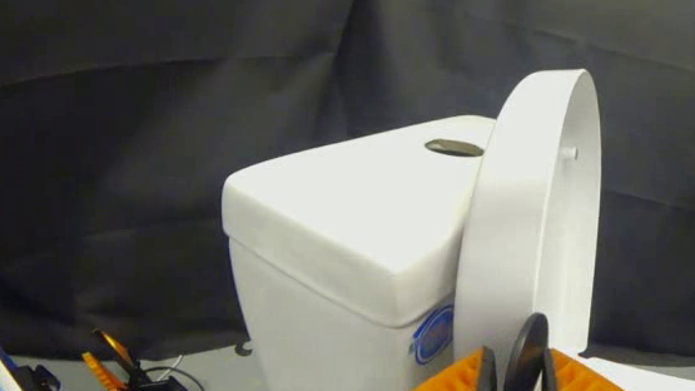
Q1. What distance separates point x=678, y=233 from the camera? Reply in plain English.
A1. The camera is separated from point x=678, y=233 by 75.8 centimetres.

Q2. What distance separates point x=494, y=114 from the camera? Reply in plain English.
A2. The camera is separated from point x=494, y=114 by 94.1 centimetres.

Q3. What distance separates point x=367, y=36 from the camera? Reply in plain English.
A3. The camera is separated from point x=367, y=36 by 99.5 centimetres.

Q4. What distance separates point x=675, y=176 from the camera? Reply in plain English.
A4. The camera is separated from point x=675, y=176 by 73.9 centimetres.

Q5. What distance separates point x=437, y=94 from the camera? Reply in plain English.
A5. The camera is separated from point x=437, y=94 by 99.3 centimetres.

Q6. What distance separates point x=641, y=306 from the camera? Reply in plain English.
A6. The camera is separated from point x=641, y=306 by 84.0 centimetres.

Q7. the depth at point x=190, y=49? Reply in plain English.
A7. The camera's distance to point x=190, y=49 comes out to 79.5 centimetres.

